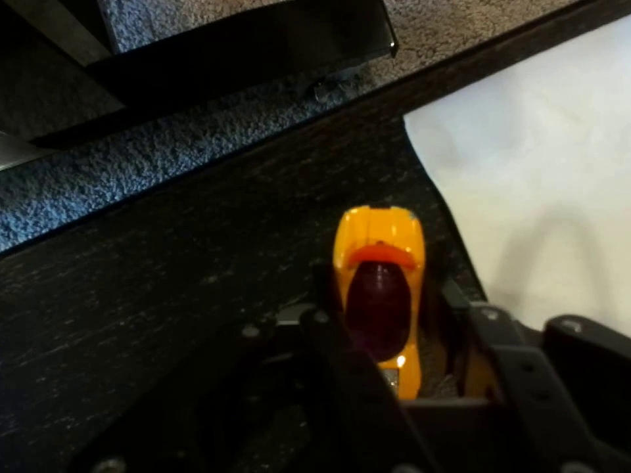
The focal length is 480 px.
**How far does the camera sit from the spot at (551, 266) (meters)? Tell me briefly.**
Measured from the camera, the spot at (551, 266) is 0.178 m away.

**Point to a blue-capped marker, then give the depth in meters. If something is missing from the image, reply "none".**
none

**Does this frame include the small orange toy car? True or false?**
true

